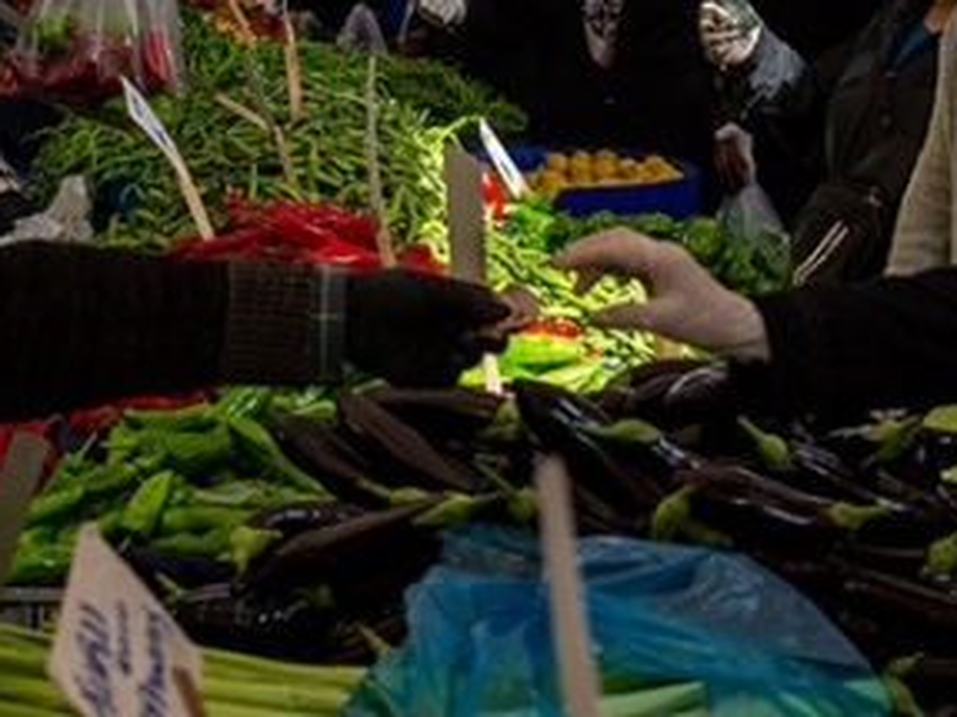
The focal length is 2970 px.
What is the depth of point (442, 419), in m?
3.895
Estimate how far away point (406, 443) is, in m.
3.781
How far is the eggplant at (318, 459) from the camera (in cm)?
385.0
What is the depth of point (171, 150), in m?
5.797
